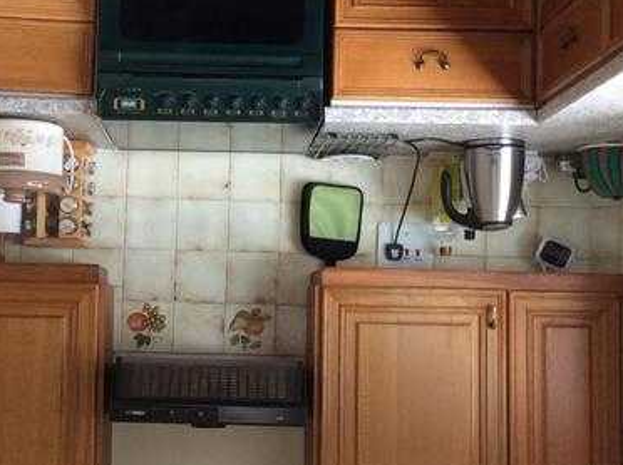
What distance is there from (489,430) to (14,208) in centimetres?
130

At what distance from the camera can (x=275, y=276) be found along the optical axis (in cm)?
273

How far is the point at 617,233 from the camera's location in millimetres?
2824

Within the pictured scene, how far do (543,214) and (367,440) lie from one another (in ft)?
2.83

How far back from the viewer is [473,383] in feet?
7.94

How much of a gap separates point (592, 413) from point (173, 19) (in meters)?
1.34

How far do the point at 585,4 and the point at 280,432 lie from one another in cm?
132

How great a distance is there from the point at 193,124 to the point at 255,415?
73 centimetres

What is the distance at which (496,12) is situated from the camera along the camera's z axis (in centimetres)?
233

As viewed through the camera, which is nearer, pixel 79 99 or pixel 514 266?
pixel 79 99

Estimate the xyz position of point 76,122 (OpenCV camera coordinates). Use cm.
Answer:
(-57, -27, 240)

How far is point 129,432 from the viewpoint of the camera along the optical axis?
2638 millimetres

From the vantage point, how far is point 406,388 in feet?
7.86

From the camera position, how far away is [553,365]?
246 centimetres

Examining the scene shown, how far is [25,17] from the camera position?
87.2 inches

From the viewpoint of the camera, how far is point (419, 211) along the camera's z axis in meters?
2.79

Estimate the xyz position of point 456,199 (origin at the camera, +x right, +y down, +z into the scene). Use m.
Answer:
(0.38, -0.09, 2.74)

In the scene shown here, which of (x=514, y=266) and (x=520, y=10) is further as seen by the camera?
(x=514, y=266)

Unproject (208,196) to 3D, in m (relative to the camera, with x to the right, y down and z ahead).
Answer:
(-0.28, -0.10, 2.73)

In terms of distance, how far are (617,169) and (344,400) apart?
95cm
